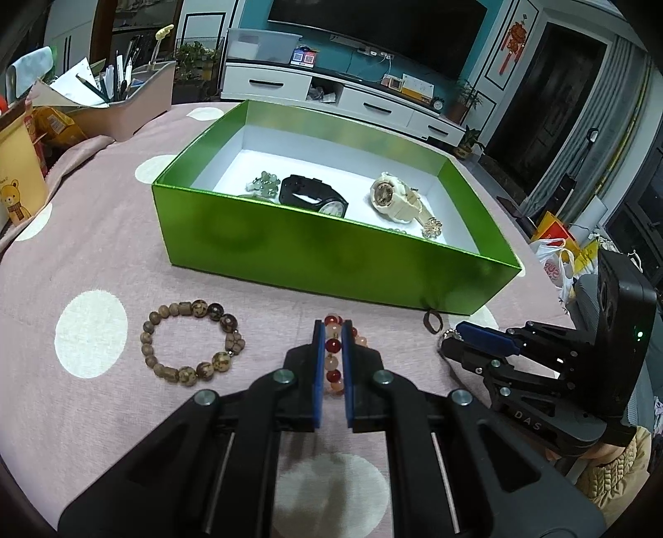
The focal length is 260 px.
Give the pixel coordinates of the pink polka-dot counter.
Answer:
(91, 257)

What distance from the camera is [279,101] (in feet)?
4.910

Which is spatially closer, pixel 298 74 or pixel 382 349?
pixel 382 349

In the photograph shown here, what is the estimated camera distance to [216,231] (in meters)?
0.142

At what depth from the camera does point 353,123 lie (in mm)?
274

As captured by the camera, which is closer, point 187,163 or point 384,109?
point 187,163

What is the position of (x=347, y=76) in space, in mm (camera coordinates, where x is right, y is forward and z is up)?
(113, 1489, 1355)

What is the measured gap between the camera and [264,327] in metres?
0.162

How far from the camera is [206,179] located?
0.205 metres

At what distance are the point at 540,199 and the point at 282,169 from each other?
2.419 m

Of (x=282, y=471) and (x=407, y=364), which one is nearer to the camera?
(x=282, y=471)

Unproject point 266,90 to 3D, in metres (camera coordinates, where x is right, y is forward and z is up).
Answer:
(-0.443, 1.409, 1.180)

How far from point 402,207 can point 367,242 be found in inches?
5.46

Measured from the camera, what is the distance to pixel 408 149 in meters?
0.299

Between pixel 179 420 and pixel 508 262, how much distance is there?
0.796ft

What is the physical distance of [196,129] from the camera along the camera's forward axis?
316 millimetres

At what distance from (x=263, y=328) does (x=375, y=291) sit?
0.278ft

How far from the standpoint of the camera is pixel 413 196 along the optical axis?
0.296 m

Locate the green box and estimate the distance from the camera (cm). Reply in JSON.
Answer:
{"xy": [315, 244], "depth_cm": 15.0}
